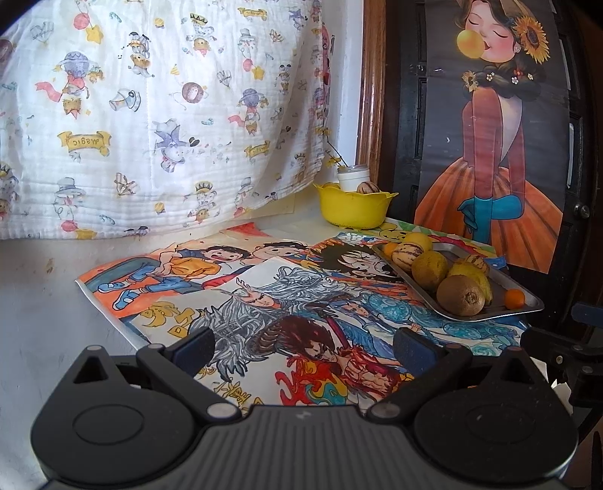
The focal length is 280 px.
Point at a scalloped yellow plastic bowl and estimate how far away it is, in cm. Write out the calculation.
Position in the image: (346, 210)
Opposite edges: (320, 202), (385, 212)
Size in pixels = sqrt((385 - 320)**2 + (212 - 202)**2) = 66 px
True size ~ 17.0 cm
Depth = focal length * true size / size in pixels = 280 * 17.0 / 66 = 72.1 cm
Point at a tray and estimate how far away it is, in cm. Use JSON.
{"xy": [501, 281], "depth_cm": 38.8}
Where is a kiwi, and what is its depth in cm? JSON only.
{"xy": [459, 295], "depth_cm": 27.3}
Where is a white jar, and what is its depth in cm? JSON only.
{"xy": [350, 176], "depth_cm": 65.9}
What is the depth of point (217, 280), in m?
0.349
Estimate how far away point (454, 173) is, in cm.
87.7
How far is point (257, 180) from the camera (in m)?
0.513
